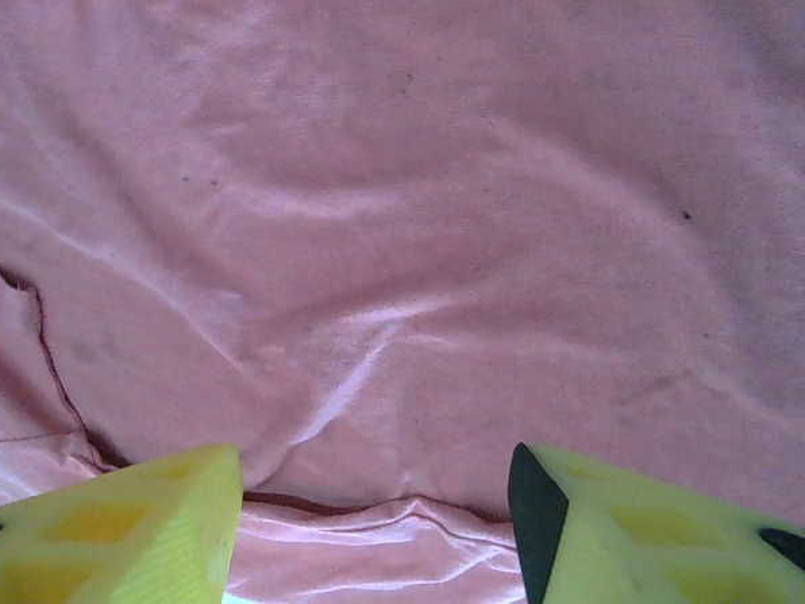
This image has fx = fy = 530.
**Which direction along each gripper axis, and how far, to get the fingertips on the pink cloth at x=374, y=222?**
left: 0.001 m, up: 0.003 m and forward: 0.115 m

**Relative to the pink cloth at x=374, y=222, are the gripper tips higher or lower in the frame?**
lower

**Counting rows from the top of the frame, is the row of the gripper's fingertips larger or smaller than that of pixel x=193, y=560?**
smaller

